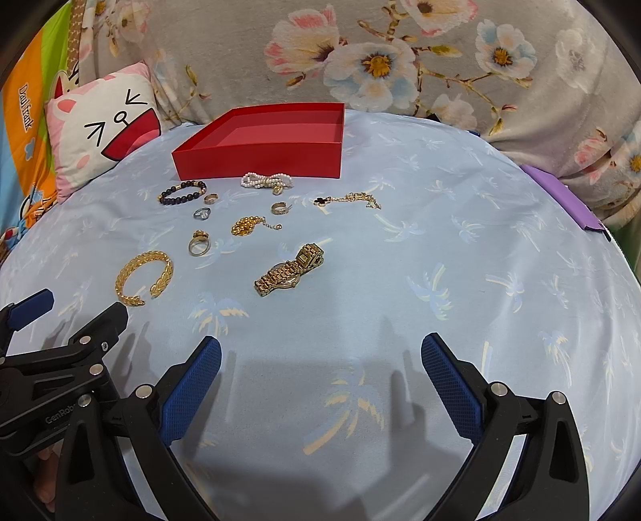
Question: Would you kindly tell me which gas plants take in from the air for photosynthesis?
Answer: Plants take in carbon dioxide for photosynthesis.

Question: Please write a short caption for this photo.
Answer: Assorted jewelry laid out beside a red box, in front of a robotic gripper.

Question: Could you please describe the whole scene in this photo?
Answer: Several pieces of jewelry, including rings, bracelets and a gold-toned watch, are spread out on a light blue patterned sheet near an open red box. A cushion with a smiling face and some floral fabric are behind them. Black gripper jaws with blue pads reach in from the lower part of the view.

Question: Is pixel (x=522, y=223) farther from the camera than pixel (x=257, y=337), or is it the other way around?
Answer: pixel (x=522, y=223)

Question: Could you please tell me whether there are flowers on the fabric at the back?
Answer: Yes, the fabric at the back has a floral pattern.

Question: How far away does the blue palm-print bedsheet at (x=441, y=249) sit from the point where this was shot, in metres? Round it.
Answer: 0.21

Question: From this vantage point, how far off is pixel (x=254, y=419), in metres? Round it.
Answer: 0.11

